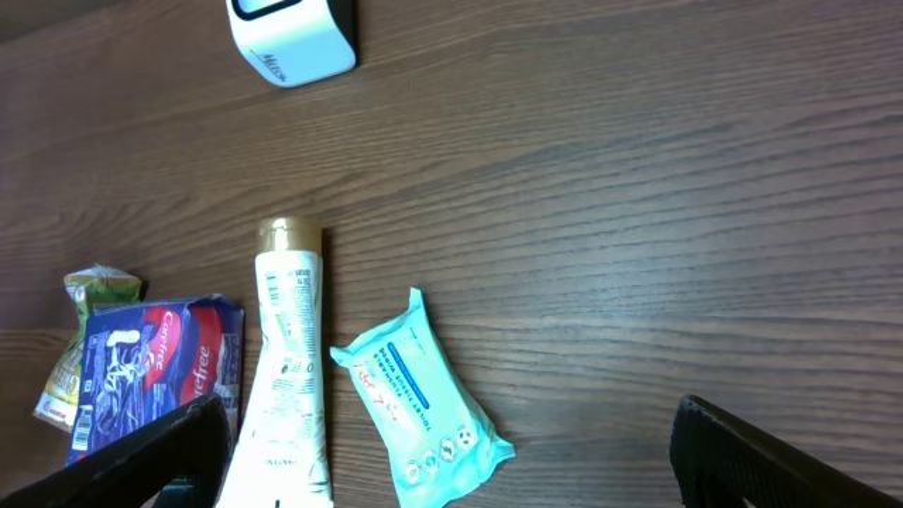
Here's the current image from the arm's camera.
Question: Which thirds line would the white scanner have to cross the centre of the frame to reach: right or left?
Answer: right

Question: After a horizontal mirror of the image, is the pale green printed packet at pixel column 446, row 446 found to the left or right of the white scanner?
Answer: left

Question: If the camera were centred on the pale green printed packet at pixel column 446, row 446 and should pan to centre the white tube, which pan direction would be an error, left or right?
Answer: right

Question: Calling sorted(objects, key=lambda o: o.y) on pixel coordinates with y pointing down, which is first, the white tube or the white scanner?
Answer: the white scanner

